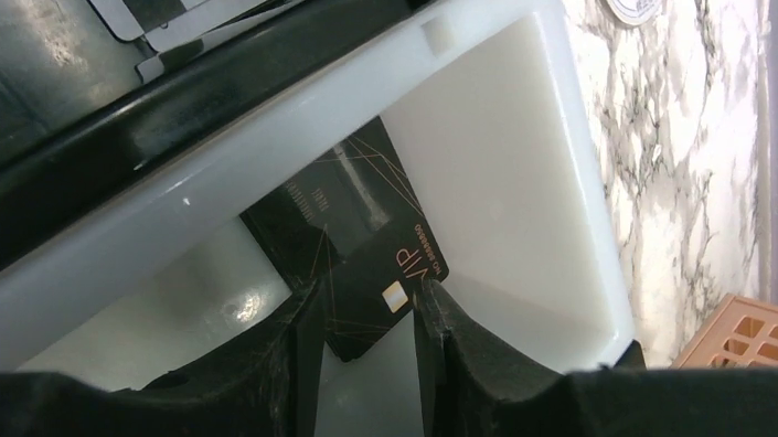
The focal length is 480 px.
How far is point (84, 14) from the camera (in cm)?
11.8
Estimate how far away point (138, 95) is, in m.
0.06
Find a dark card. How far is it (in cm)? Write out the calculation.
Position in the image: (339, 225)
Edges: (294, 287), (417, 202)
Size in the image = √((417 - 294)² + (287 - 202)²) = 150 px
Actual size ≈ 5.6 cm
Distance = focal length · actual size / size in the image = 480 · 5.6 / 150 = 17.9 cm
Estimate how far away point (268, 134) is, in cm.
7.2
